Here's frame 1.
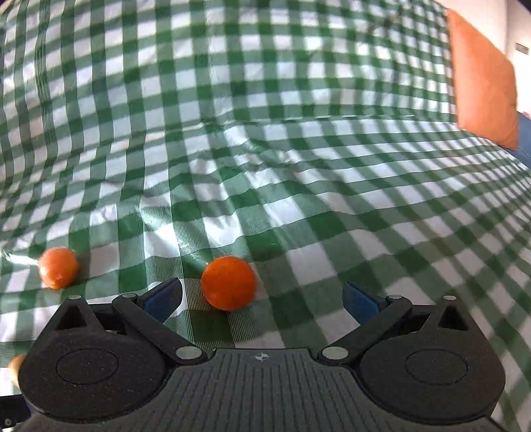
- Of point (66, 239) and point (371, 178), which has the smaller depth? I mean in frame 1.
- Point (66, 239).
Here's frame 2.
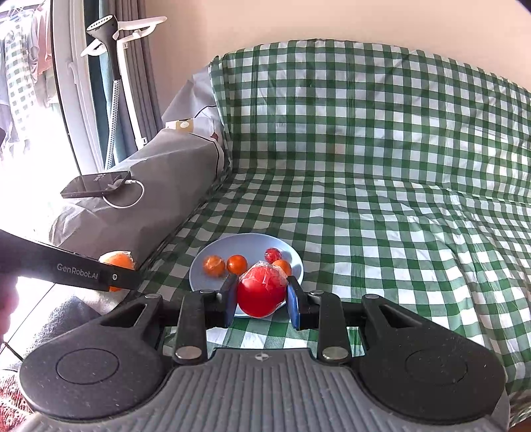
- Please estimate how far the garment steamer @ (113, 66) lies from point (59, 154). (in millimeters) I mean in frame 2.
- ~547 millimetres.
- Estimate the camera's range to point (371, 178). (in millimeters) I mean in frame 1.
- ~293 millimetres.
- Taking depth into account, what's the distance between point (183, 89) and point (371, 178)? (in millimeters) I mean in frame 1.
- ~327 millimetres.
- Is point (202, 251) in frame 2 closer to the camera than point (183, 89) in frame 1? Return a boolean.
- False
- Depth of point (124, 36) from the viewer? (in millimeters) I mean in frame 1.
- ~283 millimetres.
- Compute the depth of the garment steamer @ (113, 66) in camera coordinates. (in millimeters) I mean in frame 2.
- ~632 millimetres.
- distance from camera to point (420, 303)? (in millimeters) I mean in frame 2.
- ~350 millimetres.
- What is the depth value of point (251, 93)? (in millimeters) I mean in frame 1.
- ~395 millimetres.
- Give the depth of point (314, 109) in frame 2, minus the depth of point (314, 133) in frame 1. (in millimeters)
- 321 millimetres.
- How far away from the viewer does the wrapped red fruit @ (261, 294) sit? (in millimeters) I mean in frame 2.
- ~122 millimetres.
